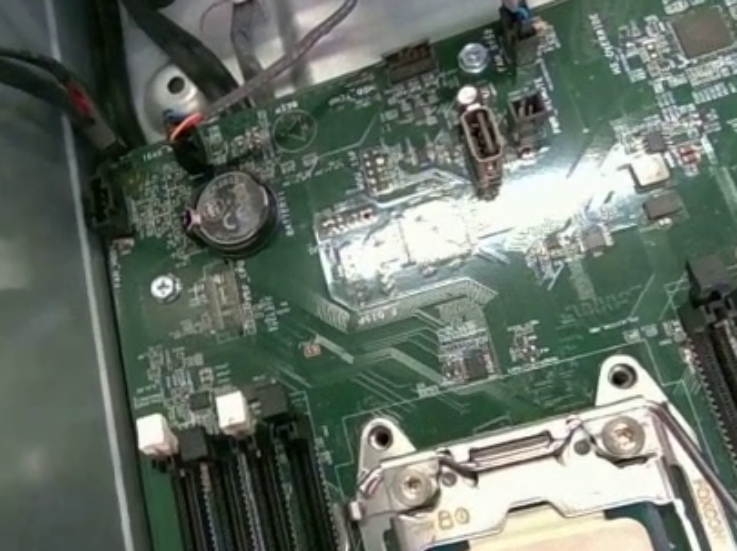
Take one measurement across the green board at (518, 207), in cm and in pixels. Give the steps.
Actual size ≈ 9.8 cm
Edges: (461, 35), (584, 404)
Size in pixels = √((584 - 461)² + (404 - 35)²) = 389 px
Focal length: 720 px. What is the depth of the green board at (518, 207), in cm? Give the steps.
Depth = focal length × actual size / size in pixels = 720 × 9.8 / 389 = 18.1 cm
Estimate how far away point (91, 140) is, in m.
0.20
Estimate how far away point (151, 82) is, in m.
0.23
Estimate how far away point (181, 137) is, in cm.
18.5
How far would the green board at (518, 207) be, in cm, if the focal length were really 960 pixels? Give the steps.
Depth = focal length × actual size / size in pixels = 960 × 9.8 / 389 = 24.2 cm
